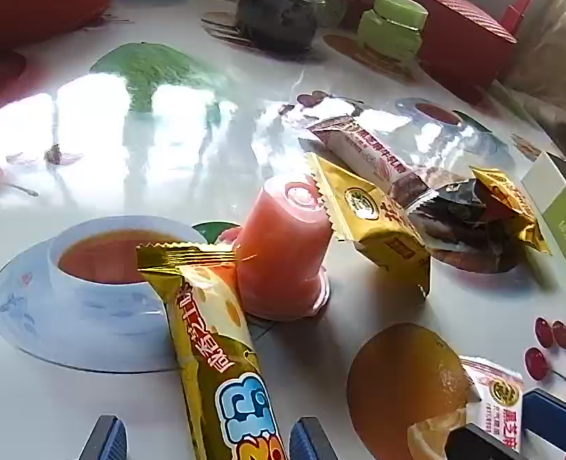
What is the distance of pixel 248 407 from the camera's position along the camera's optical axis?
106 mm

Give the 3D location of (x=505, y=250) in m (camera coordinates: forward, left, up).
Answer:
(0.244, -0.141, -0.006)

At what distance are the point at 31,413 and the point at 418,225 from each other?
200 millimetres

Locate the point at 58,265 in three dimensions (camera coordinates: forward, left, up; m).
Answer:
(0.141, 0.081, -0.011)

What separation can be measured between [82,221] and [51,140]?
0.189 ft

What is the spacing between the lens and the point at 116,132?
199 millimetres

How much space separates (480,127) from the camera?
1.198ft

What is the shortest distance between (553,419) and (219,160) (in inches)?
7.70

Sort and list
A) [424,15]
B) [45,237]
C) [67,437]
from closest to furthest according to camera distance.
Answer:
1. [67,437]
2. [45,237]
3. [424,15]

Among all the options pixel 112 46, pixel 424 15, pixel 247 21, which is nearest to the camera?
pixel 112 46

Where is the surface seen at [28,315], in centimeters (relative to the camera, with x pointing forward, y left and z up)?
(12.5, 8.6, -2.6)

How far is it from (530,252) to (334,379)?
18.9 centimetres

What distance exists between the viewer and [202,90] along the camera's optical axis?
0.806 ft

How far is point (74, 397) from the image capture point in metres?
0.11

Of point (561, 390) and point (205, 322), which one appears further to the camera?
point (561, 390)

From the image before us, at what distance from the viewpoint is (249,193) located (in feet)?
0.65

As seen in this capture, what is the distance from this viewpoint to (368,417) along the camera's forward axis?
142 millimetres

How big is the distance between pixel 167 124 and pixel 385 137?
5.52 inches

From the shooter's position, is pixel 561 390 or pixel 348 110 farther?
pixel 348 110

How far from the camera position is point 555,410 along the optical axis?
146 millimetres

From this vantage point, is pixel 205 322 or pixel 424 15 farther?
pixel 424 15

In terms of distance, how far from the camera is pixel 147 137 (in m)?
0.20

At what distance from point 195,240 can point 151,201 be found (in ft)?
0.09
